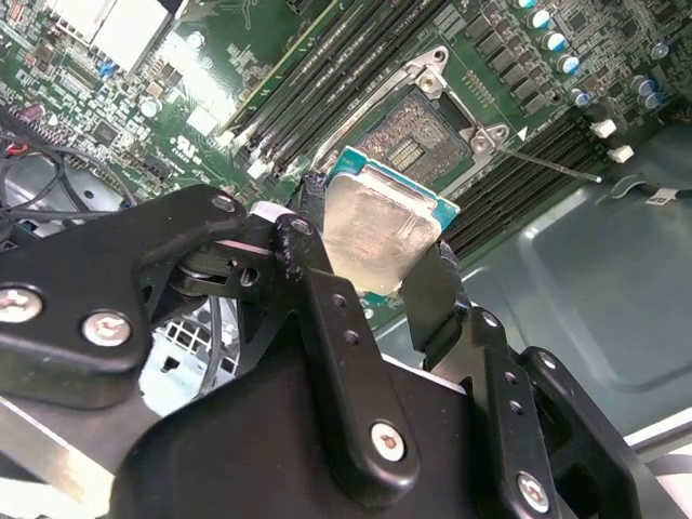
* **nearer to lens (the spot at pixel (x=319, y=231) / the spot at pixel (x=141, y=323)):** spot at pixel (x=141, y=323)
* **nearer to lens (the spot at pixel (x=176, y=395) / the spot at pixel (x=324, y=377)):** spot at pixel (x=324, y=377)
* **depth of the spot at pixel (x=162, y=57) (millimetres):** 221
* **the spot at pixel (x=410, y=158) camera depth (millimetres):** 249
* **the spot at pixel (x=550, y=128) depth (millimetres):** 238
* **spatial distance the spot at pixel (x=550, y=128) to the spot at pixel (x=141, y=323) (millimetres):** 241
